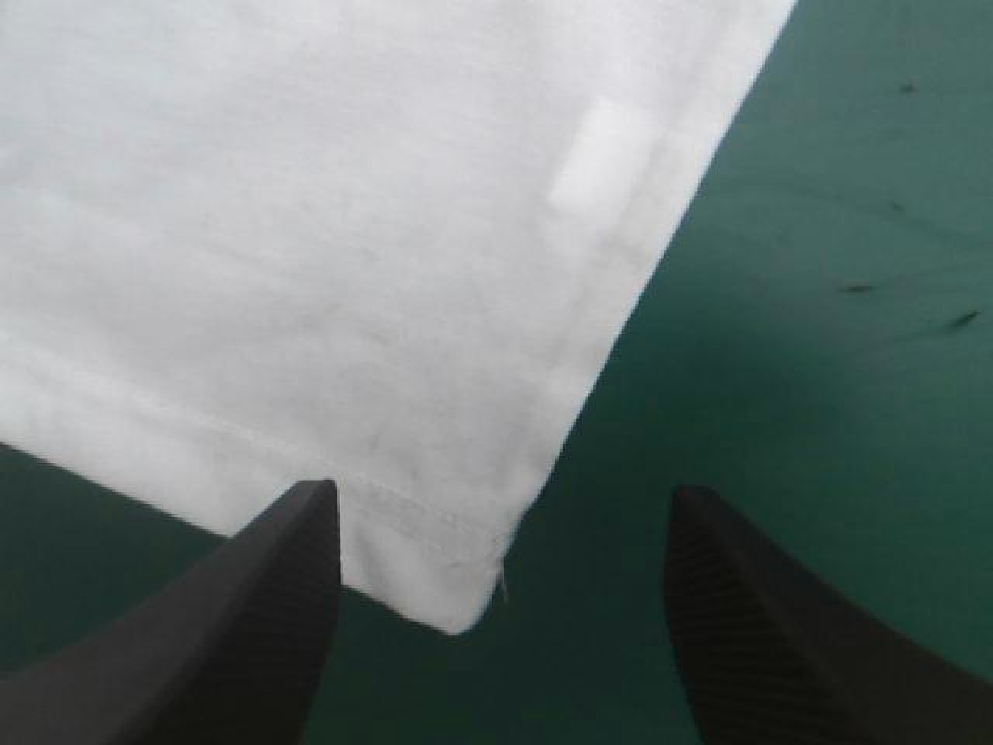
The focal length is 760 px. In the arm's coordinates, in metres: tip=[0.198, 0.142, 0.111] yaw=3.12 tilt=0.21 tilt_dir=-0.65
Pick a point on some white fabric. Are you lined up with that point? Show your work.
White fabric: at (343, 239)
Spot straight below the gripper: (524, 470)
Error right in the picture ≈ -0.034 m
Error up in the picture ≈ 0.043 m
Picture right, in the arm's axes = (cos(yaw), sin(yaw)) = (cos(3.12), sin(3.12)) = (-1.000, 0.022)
Picture up, in the arm's axes = (-sin(yaw), cos(yaw)) = (-0.022, -1.000)
Move = error right * picture right + error up * picture up = -0.034 * (-1.000, 0.022) + 0.043 * (-0.022, -1.000) = (0.033, -0.044) m
Target = tip + move = (0.198, 0.142) + (0.033, -0.044) = (0.231, 0.098) m
Distance to move = sqrt(0.033^2 + (-0.044)^2) = 0.055 m
Lined up (within 0.02 m)? 0.055 >= 0.02, so no
